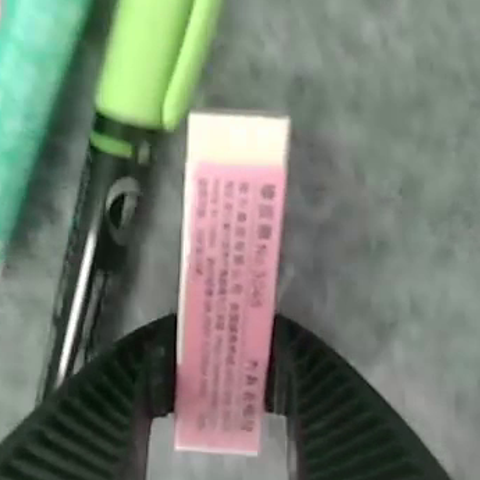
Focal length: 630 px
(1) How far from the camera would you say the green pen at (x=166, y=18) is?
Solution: 3.8 inches
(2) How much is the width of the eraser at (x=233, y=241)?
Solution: 0.7 inches
